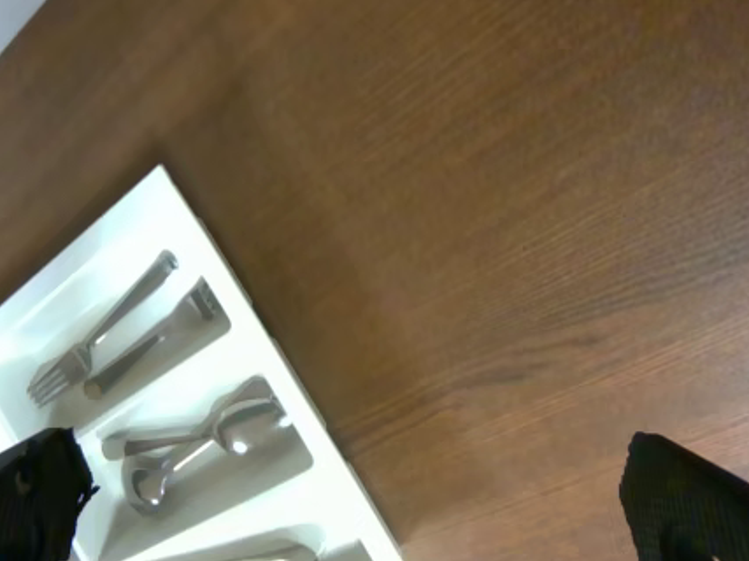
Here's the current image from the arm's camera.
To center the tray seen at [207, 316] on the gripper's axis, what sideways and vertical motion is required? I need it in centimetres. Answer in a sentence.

To line the gripper up with the tray seen at [207, 316] in its own frame, it should move 10.4cm to the left and 14.4cm down.

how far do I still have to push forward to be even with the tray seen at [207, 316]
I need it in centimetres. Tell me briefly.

Close to 28.3cm.

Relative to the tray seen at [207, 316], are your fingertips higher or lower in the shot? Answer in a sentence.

The fingertips are lower in the shot.

